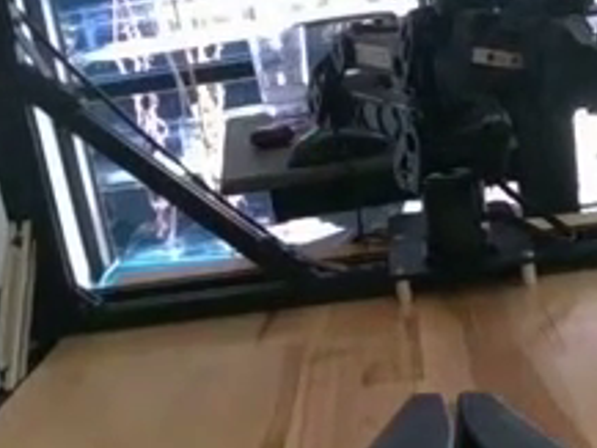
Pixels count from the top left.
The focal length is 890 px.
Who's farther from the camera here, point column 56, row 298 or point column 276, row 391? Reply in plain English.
That would be point column 56, row 298.

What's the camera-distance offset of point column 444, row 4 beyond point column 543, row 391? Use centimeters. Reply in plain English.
Estimated 10.7 centimetres.

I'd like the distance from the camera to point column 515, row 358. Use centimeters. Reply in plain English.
It's about 59.3 centimetres away.

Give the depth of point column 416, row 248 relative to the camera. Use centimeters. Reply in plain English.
Depth: 79.9 centimetres.

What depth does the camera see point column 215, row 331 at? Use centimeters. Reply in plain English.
74.7 centimetres from the camera.

